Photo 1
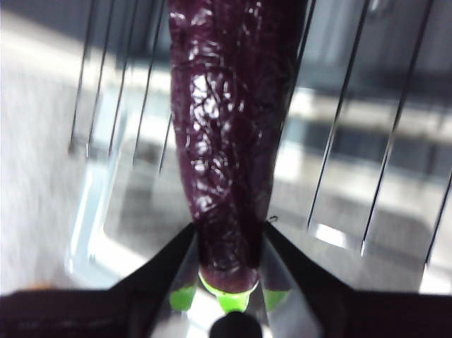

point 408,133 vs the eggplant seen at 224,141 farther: Point 408,133.
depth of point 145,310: 64 mm.
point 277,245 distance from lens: 107 mm.
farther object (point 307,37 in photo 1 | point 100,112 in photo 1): Point 100,112 in photo 1.
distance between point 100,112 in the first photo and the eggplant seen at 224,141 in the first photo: 276 mm.
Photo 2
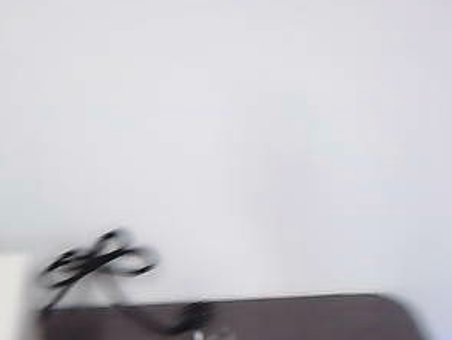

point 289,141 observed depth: 868 mm.
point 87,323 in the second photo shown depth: 907 mm.
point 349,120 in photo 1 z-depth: 209 mm.
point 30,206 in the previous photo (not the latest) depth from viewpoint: 400 mm.
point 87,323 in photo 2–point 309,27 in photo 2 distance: 470 mm.
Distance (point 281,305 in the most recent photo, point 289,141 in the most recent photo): 249 mm.
